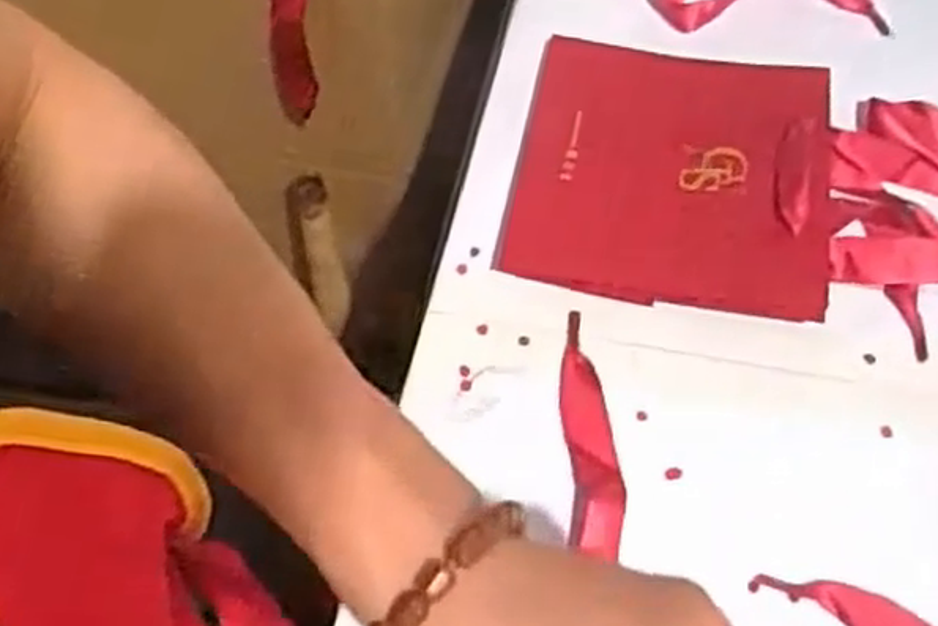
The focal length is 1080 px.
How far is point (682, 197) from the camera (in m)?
0.484
